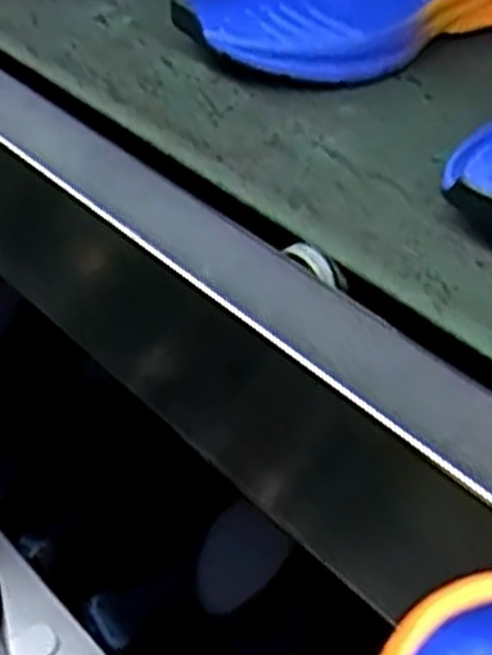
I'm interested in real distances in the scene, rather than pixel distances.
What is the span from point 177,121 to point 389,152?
0.104 meters

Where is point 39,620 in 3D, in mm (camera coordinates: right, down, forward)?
(-154, 219, 737)

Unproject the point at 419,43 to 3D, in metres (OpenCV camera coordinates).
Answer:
(0.095, -0.157, 0.561)

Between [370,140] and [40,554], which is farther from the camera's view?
[40,554]

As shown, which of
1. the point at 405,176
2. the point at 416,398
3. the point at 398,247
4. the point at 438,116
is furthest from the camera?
the point at 438,116

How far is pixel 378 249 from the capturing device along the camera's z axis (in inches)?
16.68

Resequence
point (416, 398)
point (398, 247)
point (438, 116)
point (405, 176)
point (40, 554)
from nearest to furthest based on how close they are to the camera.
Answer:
point (416, 398)
point (398, 247)
point (405, 176)
point (438, 116)
point (40, 554)

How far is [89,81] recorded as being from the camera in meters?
0.526

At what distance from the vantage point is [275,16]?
563 millimetres

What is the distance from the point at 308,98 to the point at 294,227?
4.69 inches

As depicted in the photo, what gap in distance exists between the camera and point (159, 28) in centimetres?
59.2

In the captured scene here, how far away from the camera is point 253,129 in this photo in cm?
49.8

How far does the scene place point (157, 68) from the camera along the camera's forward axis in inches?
21.51

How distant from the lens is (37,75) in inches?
20.91

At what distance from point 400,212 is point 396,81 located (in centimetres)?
12.9

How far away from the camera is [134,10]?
61.0 cm

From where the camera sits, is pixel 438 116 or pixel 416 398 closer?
pixel 416 398

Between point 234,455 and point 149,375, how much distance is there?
4.54 inches

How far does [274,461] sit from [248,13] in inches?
13.80

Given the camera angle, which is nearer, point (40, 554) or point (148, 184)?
point (148, 184)

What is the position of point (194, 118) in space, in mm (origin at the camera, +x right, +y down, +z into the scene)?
(-26, -105, 499)

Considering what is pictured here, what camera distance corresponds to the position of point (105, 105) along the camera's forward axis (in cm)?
50.8

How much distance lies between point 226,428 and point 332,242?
28.9 cm
